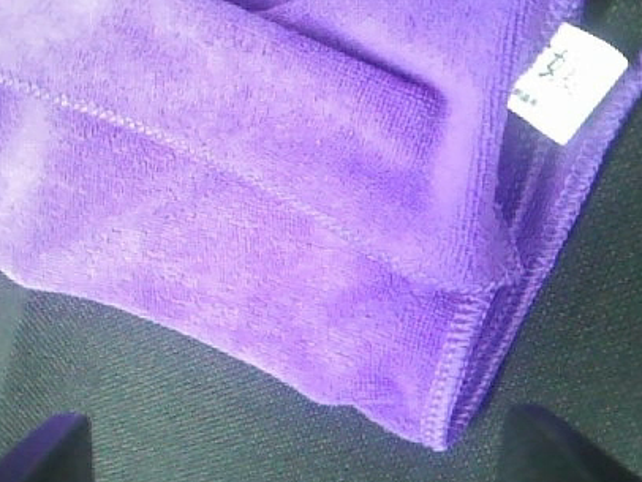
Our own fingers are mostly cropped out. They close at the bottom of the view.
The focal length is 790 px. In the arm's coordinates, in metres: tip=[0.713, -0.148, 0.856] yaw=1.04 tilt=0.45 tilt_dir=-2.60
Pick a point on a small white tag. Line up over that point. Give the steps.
Small white tag: pixel (576, 70)
Spot straight below the gripper: (420, 337)
Offset right in the image: about 0.033 m
Offset up in the image: about 0.067 m
Image right, in the arm's axes = (cos(yaw), sin(yaw)) = (cos(1.04), sin(1.04)) = (0.506, 0.862)
Image up, in the arm's axes = (-sin(yaw), cos(yaw)) = (-0.862, 0.506)
Move = offset right * image right + offset up * image up = 0.033 * (0.506, 0.862) + 0.067 * (-0.862, 0.506) = (-0.041, 0.062) m
Target = tip + move = (0.713, -0.148) + (-0.041, 0.062) = (0.672, -0.086) m
Distance to move = sqrt((-0.041)^2 + 0.062^2) = 0.074 m
Lined up before the move (within 0.02 m)? 0.074 >= 0.02, so no
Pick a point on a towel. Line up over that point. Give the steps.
Towel: pixel (223, 125)
Spot straight below the gripper: (420, 337)
Offset right in the image: about -0.057 m
Offset up in the image: about 0.054 m
Image right, in the arm's axes = (cos(yaw), sin(yaw)) = (cos(1.04), sin(1.04)) = (0.506, 0.862)
Image up, in the arm's axes = (-sin(yaw), cos(yaw)) = (-0.862, 0.506)
Move = offset right * image right + offset up * image up = -0.057 * (0.506, 0.862) + 0.054 * (-0.862, 0.506) = (-0.075, -0.022) m
Target = tip + move = (0.713, -0.148) + (-0.075, -0.022) = (0.638, -0.170) m
Distance to move = sqrt((-0.075)^2 + (-0.022)^2) = 0.078 m
Lined up before the move (within 0.02 m)? 0.078 >= 0.02, so no
